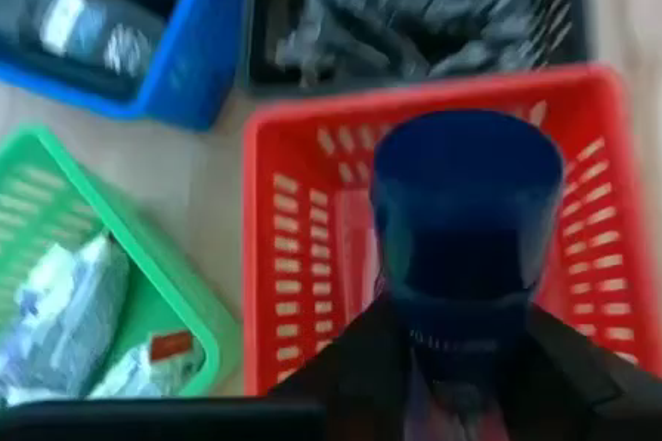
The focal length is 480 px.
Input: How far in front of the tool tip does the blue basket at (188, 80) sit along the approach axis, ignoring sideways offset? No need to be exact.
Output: 0.09 m
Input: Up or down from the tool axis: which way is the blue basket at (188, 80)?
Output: Up
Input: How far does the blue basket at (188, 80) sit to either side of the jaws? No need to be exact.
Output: Left 0.09 m
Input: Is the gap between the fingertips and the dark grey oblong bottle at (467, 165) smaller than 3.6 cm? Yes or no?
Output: No
